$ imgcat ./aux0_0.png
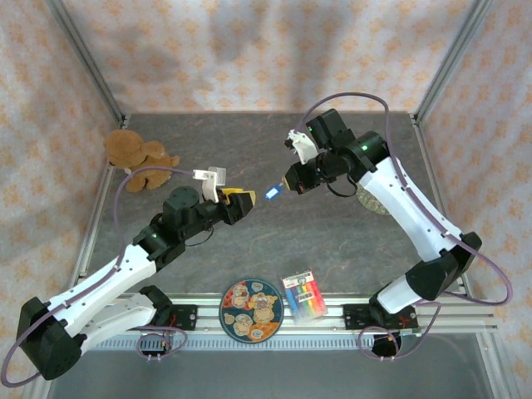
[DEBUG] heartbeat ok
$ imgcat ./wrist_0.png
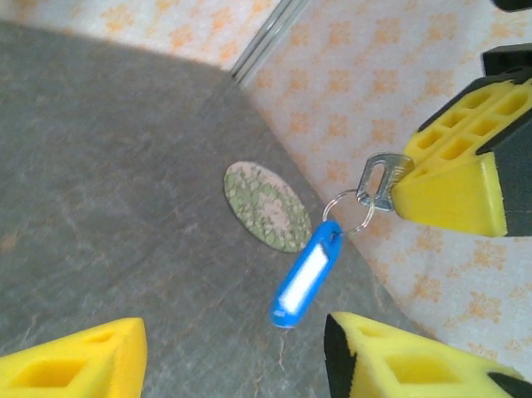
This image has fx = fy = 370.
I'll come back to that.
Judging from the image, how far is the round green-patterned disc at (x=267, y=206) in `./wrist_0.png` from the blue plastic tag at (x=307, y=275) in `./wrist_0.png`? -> About 461 mm apart.
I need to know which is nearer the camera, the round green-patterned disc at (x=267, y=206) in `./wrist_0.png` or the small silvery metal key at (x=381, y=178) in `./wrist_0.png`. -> Should be the small silvery metal key.
